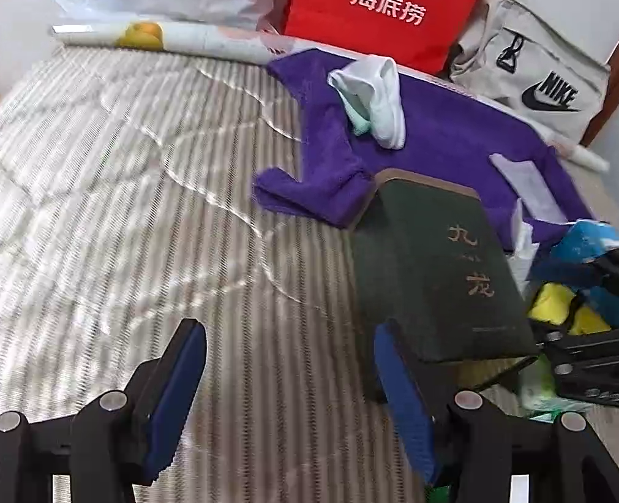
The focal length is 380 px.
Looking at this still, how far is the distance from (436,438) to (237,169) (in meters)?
0.231

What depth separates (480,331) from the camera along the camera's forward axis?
0.158m

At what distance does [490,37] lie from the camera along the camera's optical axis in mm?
433

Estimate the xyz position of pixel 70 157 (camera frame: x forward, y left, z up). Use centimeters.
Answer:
(22.2, 16.9, 6.5)

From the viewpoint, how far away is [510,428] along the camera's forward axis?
67 mm

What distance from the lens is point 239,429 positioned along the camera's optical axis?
6.39 inches

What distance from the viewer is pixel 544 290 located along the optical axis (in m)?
0.237

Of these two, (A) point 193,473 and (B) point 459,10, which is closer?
(A) point 193,473

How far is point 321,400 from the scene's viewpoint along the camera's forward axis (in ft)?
0.600

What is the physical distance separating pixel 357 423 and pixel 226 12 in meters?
0.381

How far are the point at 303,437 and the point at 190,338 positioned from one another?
3.84 inches

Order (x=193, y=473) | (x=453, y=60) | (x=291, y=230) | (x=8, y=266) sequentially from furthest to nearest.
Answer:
(x=453, y=60) → (x=291, y=230) → (x=8, y=266) → (x=193, y=473)

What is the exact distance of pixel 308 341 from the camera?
7.94 inches

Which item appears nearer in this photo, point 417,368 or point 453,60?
point 417,368

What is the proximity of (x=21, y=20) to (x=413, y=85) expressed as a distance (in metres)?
0.591

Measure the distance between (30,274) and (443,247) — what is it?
0.734 feet

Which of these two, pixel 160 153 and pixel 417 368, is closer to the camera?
pixel 417 368

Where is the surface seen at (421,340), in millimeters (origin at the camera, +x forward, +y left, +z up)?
(154, -48, -39)

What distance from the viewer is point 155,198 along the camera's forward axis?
8.87 inches

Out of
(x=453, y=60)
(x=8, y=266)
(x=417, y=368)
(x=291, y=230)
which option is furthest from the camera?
(x=453, y=60)

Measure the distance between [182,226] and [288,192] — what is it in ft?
0.224

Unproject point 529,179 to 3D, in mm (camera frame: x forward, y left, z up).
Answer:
(378, -256, 79)

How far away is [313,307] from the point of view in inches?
8.50
